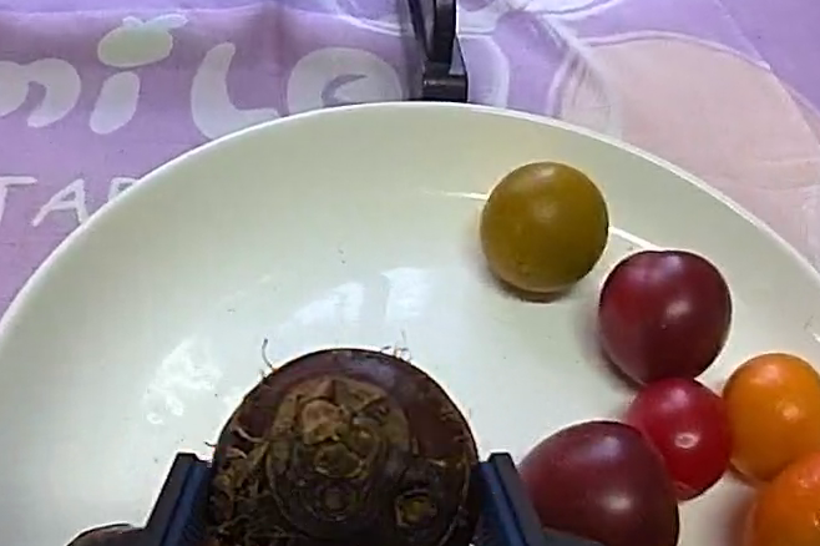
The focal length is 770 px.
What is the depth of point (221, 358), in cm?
20.8
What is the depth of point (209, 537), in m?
0.114
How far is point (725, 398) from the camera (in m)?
0.188
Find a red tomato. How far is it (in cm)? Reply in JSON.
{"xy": [679, 414], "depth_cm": 17.7}
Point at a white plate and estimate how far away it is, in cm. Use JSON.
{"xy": [286, 239], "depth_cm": 22.8}
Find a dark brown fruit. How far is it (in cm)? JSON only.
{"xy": [340, 510], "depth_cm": 10.6}
